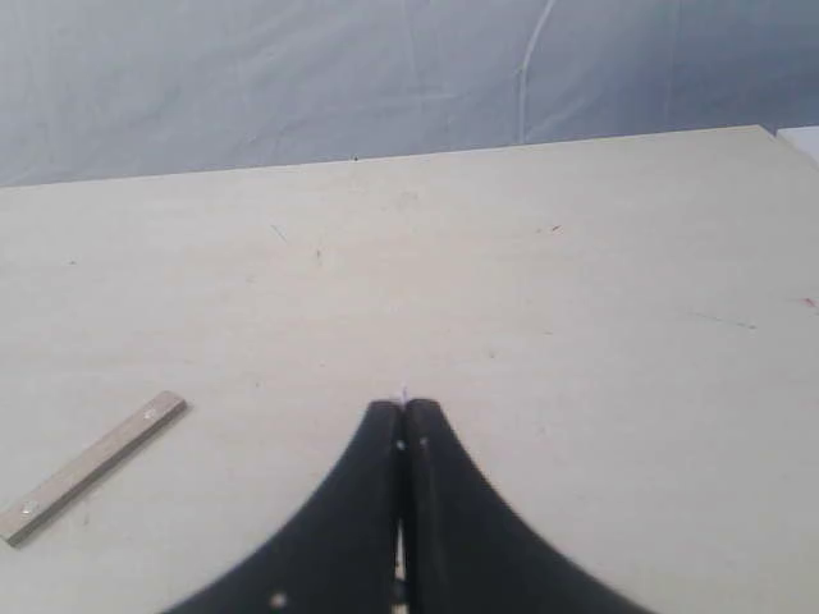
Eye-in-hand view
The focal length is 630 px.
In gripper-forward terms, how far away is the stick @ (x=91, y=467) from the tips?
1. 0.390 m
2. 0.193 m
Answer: 2
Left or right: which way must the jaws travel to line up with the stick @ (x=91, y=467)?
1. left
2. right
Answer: 1
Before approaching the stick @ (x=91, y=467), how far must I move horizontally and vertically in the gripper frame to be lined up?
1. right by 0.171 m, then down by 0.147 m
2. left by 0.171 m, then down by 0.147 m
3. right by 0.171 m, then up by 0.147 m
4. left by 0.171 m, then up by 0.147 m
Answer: 2
